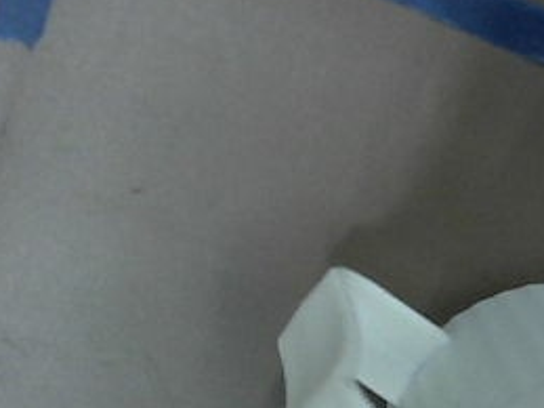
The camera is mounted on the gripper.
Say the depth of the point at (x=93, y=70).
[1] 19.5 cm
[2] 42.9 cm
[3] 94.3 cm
1
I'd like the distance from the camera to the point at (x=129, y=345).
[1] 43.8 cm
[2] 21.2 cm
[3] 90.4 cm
2
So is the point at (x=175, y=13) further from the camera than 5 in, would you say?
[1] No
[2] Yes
2
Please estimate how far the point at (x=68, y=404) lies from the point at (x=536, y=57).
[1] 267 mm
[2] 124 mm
2
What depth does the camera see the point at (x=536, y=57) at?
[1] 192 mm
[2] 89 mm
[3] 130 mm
1
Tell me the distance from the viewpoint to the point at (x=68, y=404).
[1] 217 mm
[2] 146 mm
1
